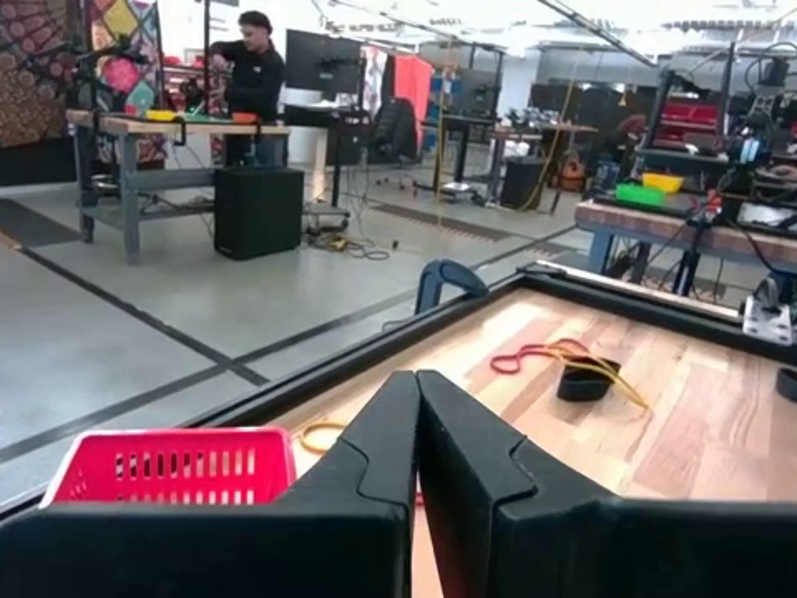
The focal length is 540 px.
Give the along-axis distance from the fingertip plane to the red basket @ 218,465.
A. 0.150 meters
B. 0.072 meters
A

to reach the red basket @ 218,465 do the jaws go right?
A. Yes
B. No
B

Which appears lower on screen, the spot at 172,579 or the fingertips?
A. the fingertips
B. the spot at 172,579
B

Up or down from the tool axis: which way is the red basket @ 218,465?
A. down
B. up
A

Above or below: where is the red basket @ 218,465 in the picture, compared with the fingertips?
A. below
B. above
A

